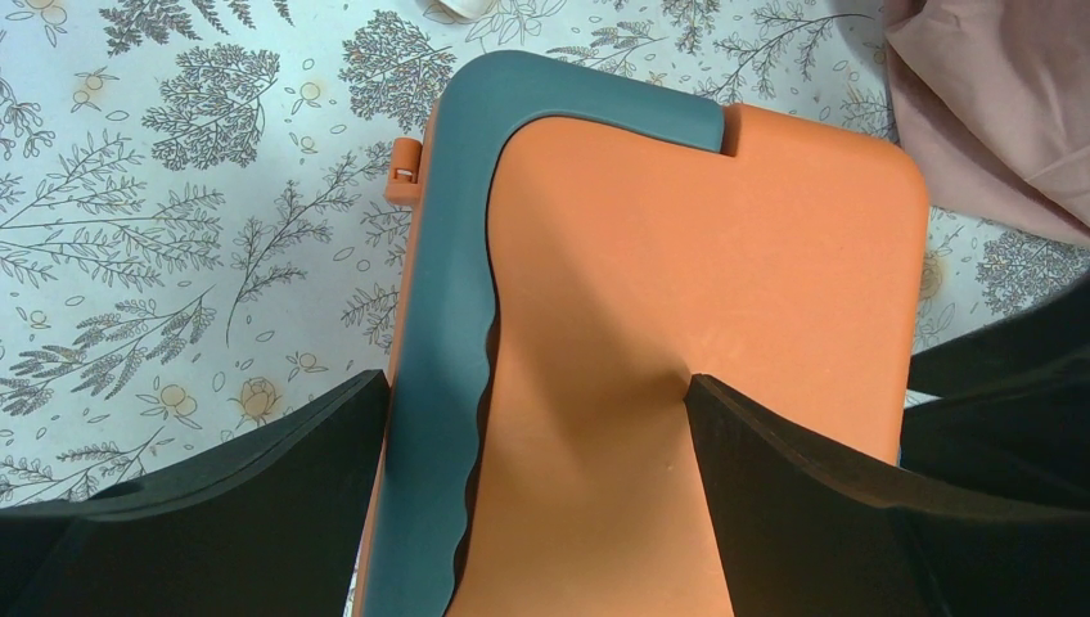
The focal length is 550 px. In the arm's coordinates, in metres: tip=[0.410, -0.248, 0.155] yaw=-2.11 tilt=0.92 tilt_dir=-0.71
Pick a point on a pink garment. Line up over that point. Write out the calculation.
Pink garment: pixel (989, 57)
Going straight down, the gripper lands at: (539, 384)
Error right in the picture ≈ 0.261 m
Error up in the picture ≈ 0.160 m
Picture right, in the arm's axes = (cos(yaw), sin(yaw)) = (cos(-2.11), sin(-2.11)) = (-0.513, -0.858)
Picture up, in the arm's axes = (-sin(yaw), cos(yaw)) = (0.858, -0.513)
Move = error right · picture right + error up · picture up = 0.261 · (-0.513, -0.858) + 0.160 · (0.858, -0.513) = (0.003, -0.306) m
New position = tip + move = (0.410, -0.248) + (0.003, -0.306) = (0.413, -0.554) m
Length of the move = √(0.003² + (-0.306)²) = 0.306 m
Lined up before the move (within 0.02 m)? 0.306 ≥ 0.02, so no
